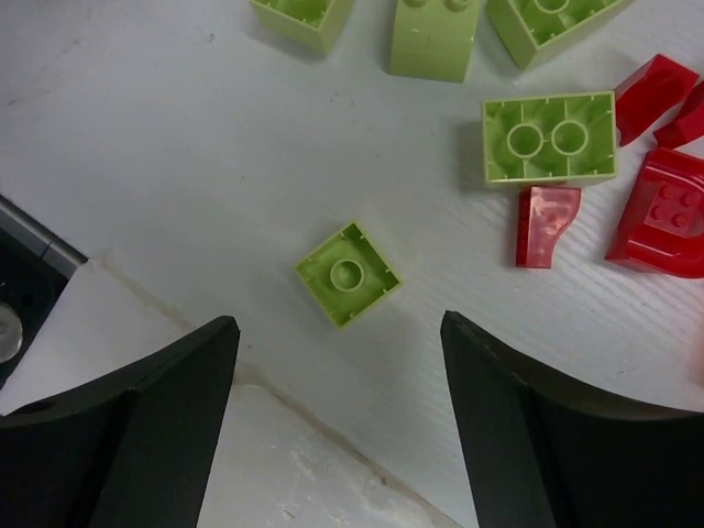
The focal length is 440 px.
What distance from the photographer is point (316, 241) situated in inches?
7.50

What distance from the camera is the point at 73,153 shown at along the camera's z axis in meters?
0.202

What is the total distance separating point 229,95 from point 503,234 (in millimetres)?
135

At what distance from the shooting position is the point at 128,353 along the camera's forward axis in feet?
0.651

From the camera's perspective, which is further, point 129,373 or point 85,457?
point 129,373

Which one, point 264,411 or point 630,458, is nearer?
point 630,458

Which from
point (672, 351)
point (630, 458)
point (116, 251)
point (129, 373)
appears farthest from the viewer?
point (116, 251)

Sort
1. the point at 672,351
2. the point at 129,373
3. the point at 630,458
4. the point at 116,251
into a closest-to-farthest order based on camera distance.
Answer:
the point at 630,458 → the point at 129,373 → the point at 672,351 → the point at 116,251

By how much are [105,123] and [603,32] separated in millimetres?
222

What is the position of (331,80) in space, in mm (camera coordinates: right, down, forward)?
(-10, -81, 189)

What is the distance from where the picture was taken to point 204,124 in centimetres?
19.5

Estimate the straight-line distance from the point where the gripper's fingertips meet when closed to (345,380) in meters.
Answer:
0.051

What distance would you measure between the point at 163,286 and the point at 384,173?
112 millimetres

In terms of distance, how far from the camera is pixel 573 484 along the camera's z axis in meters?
0.062

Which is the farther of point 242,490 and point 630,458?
point 242,490

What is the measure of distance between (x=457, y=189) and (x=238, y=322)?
112mm

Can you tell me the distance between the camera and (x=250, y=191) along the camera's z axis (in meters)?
0.194

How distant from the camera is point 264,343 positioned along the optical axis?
0.636 feet

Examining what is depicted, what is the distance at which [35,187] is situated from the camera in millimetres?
204

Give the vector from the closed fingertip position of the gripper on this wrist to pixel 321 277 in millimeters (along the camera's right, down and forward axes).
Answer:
(-8, -15, 25)

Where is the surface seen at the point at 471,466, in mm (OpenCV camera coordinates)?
(31, 53, 115)

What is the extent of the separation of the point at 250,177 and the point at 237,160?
1.0 cm

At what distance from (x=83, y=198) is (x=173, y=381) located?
147mm

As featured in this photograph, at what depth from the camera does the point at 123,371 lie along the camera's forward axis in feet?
0.313

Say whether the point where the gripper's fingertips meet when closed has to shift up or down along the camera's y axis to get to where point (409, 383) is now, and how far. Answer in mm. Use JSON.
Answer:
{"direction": "down", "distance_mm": 31}

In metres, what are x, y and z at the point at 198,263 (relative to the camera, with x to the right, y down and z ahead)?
(-0.070, -0.002, 0.196)

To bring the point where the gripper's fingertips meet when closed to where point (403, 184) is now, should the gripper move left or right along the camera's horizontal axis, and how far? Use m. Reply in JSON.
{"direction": "right", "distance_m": 0.026}
